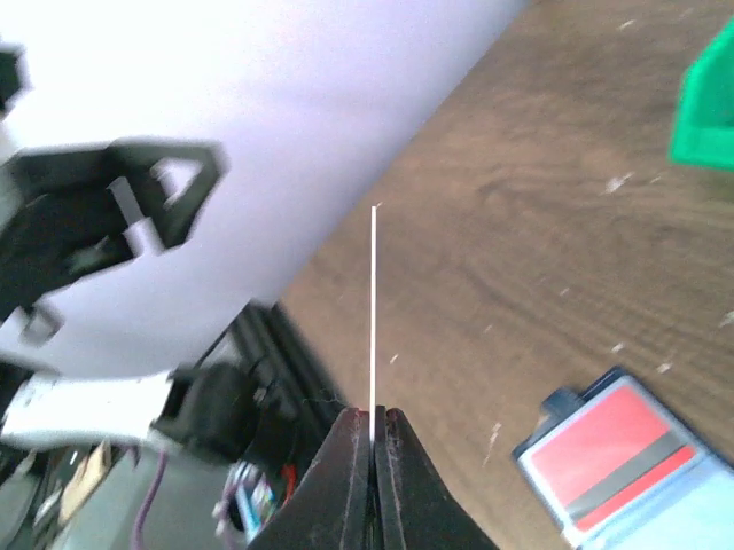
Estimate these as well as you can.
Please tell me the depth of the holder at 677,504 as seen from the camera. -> approx. 253mm
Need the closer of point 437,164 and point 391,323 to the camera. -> point 391,323
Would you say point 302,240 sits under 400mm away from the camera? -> no
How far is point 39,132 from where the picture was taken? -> approx. 540mm
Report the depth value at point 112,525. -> approx. 639mm
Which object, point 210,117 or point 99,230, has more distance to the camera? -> point 210,117
